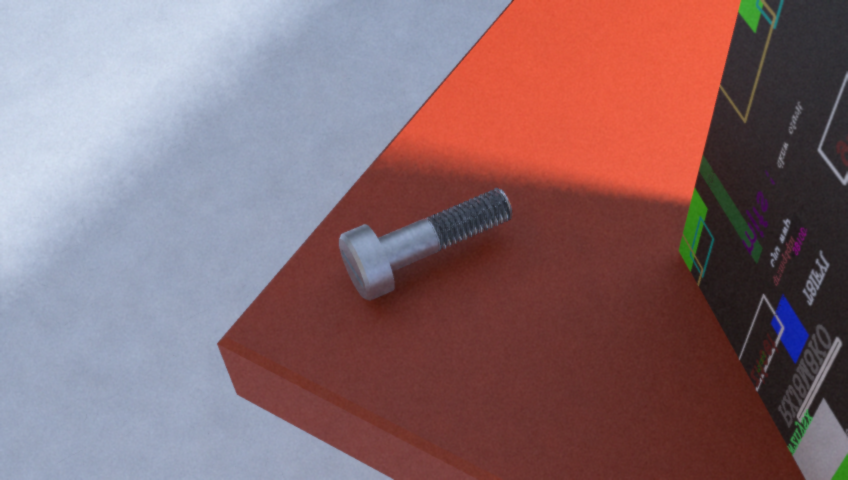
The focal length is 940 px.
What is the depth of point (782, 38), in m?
0.180
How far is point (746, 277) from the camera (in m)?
0.217
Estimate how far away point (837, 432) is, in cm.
19.2
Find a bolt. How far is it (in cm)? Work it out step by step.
Location: (416, 241)
Edges: (347, 271), (508, 199)
Size in the image = √((508 - 347)² + (271 - 199)²) = 176 px
Real size ≈ 4.7 cm
Distance from the camera = focal length × real size / size in the image = 940 × 4.7 / 176 = 25.1 cm
